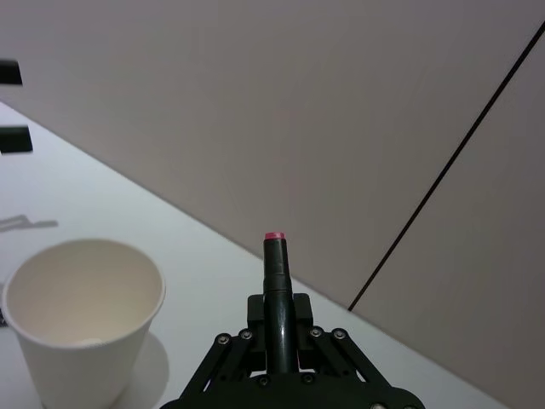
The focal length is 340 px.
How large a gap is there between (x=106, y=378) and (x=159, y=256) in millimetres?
197

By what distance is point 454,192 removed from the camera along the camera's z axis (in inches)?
12.23

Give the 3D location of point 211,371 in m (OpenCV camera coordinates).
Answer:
(-0.022, 0.062, 0.123)

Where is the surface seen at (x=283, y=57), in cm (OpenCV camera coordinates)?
(1.4, -14.7, 33.2)

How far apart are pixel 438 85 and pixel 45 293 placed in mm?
342

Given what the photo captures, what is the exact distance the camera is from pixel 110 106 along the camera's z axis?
465 mm

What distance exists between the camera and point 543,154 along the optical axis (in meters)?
0.27

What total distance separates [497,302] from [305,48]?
31.5cm

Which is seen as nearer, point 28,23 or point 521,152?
point 521,152

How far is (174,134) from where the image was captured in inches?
17.16

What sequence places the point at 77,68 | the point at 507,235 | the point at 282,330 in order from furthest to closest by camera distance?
the point at 77,68
the point at 507,235
the point at 282,330

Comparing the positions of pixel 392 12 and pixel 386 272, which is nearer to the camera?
pixel 392 12

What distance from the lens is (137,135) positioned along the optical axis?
1.522 feet

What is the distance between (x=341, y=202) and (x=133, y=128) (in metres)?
0.30

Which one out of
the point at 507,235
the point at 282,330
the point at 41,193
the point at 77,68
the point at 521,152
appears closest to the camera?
the point at 282,330

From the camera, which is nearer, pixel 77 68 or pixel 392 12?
pixel 392 12

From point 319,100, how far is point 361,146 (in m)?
0.06

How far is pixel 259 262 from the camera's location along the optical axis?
17.74 inches

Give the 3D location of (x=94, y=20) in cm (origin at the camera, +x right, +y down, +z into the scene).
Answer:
(-22.0, -23.1, 41.7)

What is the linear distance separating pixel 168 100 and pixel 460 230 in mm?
361

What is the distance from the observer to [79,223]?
40.4 centimetres

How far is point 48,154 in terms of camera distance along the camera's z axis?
1.576 feet

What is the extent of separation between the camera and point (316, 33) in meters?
0.31
